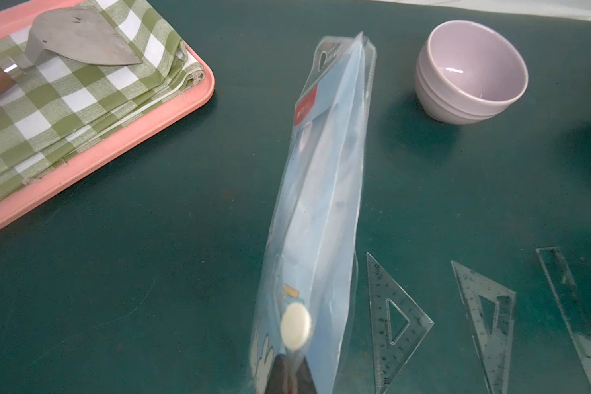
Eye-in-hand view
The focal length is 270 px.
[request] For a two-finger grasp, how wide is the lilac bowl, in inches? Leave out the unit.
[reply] 4.5
